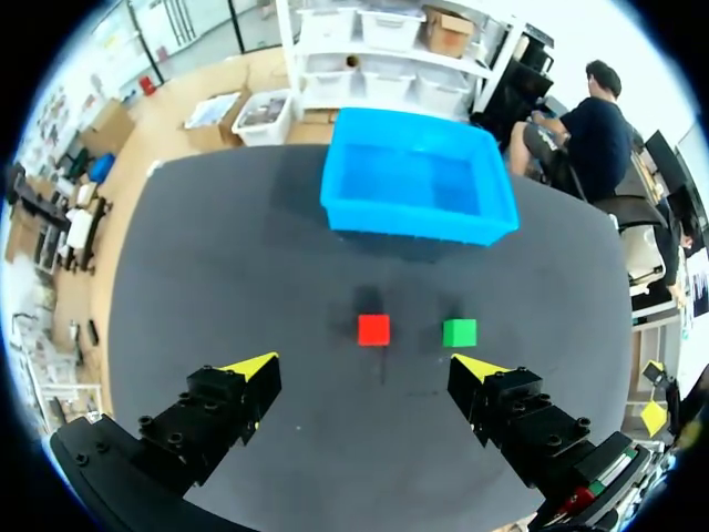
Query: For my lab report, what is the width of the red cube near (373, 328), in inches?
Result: 1.3
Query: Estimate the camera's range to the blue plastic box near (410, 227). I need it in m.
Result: 0.267
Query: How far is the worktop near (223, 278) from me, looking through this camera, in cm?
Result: 25.8
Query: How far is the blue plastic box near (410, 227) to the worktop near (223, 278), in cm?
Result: 24.1
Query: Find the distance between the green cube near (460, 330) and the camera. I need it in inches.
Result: 9.3
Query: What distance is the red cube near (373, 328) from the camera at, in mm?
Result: 231
